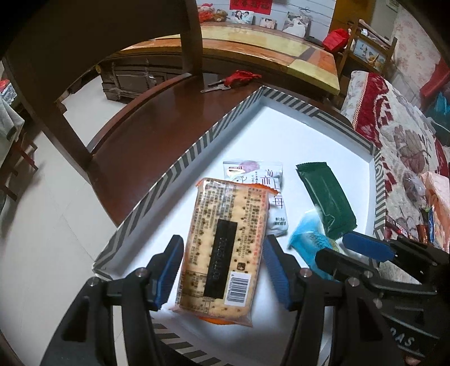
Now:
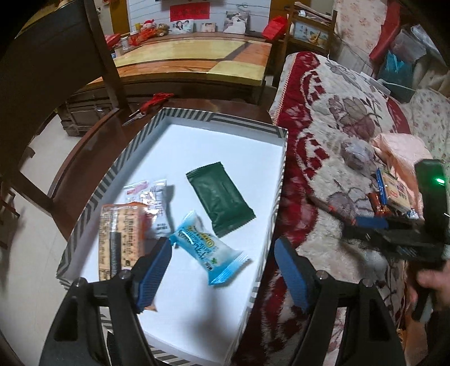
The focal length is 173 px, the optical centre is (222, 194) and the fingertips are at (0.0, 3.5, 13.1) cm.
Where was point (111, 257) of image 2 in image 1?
[213, 256]
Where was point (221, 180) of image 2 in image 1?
[331, 182]
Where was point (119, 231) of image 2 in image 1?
[233, 220]
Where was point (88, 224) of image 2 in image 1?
[160, 198]
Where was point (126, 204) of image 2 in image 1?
[247, 185]
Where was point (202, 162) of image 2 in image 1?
[306, 158]
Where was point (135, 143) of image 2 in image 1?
[235, 113]
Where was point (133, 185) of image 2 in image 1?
[236, 162]
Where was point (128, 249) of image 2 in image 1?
[245, 247]
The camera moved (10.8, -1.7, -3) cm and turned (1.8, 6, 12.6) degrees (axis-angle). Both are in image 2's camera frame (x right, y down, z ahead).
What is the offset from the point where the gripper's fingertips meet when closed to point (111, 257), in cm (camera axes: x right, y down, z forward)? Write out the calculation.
Same point in image 1: (213, 256)
Lens distortion: too large to triangulate
Depth ≈ 14.4 cm
Right of the camera ≈ -11.6 cm
Down from the camera ≈ 6.6 cm
From the fingertips = (right, down, depth) - fingertips = (-11.6, 6.6, 14.4) - (0.0, 3.5, 13.1) = (-11.6, 3.1, 1.3) cm
Would closing now pinch that exact spot? no
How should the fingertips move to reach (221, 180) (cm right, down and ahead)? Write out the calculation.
Same point in image 1: (331, 182)
Lens distortion: too large to triangulate
Depth ≈ 22.2 cm
Right of the camera = (x - centre x) · depth / focal length = (221 - 222) · 22.2 / 173 = -0.1 cm
Down from the camera = (y - centre y) · depth / focal length = (180 - 194) · 22.2 / 173 = -1.8 cm
From the fingertips = (right, down, depth) - fingertips = (-0.1, -1.8, 22.2) - (0.0, 3.5, 13.1) = (-0.1, -5.3, 9.1) cm
Would closing now pinch that exact spot? no
